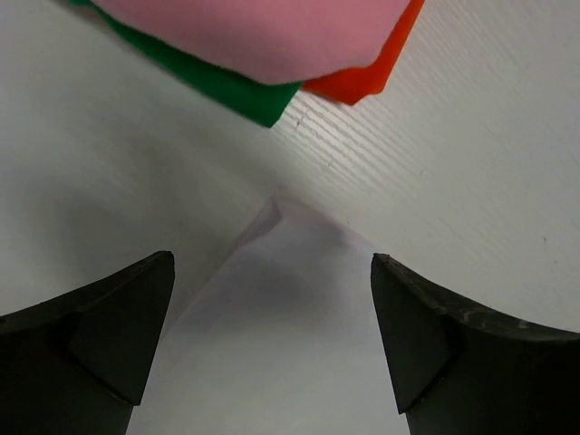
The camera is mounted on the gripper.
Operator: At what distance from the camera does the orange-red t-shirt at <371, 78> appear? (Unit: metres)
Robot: The depth is 0.147 metres.
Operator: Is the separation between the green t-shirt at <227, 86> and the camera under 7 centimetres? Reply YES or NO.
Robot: NO
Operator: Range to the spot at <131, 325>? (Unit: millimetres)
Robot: It's roughly 110 millimetres from the lens.
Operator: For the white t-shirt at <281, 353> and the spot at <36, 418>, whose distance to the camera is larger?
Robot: The white t-shirt at <281, 353>, I'd say.
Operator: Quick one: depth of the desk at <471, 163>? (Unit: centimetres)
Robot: 18.6 centimetres from the camera.
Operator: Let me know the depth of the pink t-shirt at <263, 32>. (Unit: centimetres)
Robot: I'd estimate 10.1 centimetres.
